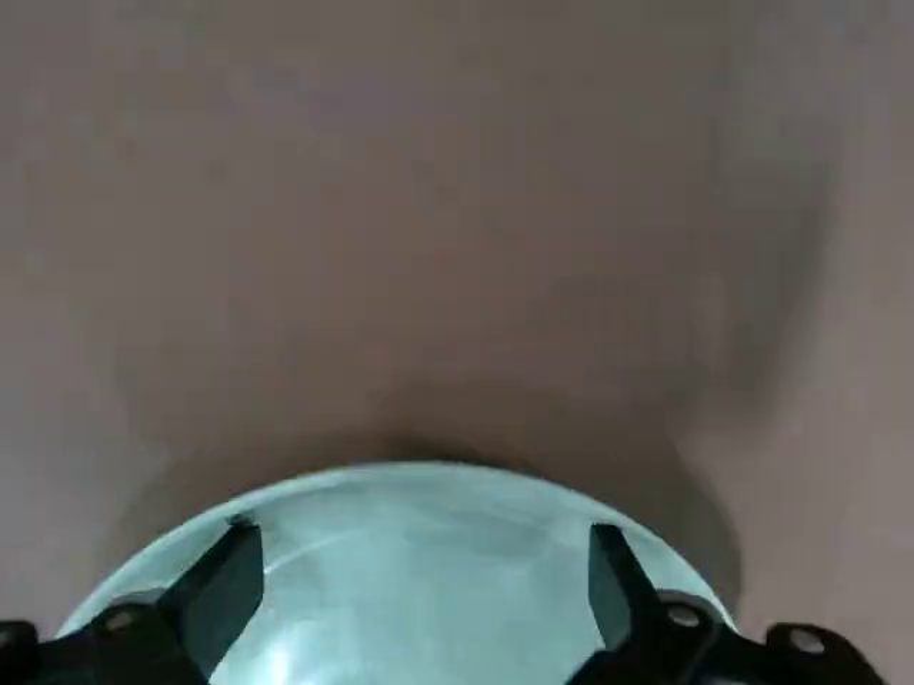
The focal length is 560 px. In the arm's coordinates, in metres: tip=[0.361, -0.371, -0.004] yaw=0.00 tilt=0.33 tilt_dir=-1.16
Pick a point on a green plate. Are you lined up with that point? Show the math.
Green plate: at (416, 572)
Going straight down, the gripper lands at: (430, 529)
Offset right in the picture ≈ -0.005 m
Offset up in the picture ≈ -0.008 m
Picture right, in the arm's axes = (cos(yaw), sin(yaw)) = (cos(0.00), sin(0.00)) = (1.000, 0.000)
Picture up, in the arm's axes = (-sin(yaw), cos(yaw)) = (0.000, 1.000)
Move = offset right · picture right + offset up · picture up = -0.005 · (1.000, 0.000) + (-0.008) · (0.000, 1.000) = (-0.005, -0.008) m
Target = tip + move = (0.361, -0.371) + (-0.005, -0.008) = (0.356, -0.379) m
Distance to move = √((-0.005)² + (-0.008)²) = 0.009 m
Lined up (within 0.02 m)? 0.009 < 0.02, so yes
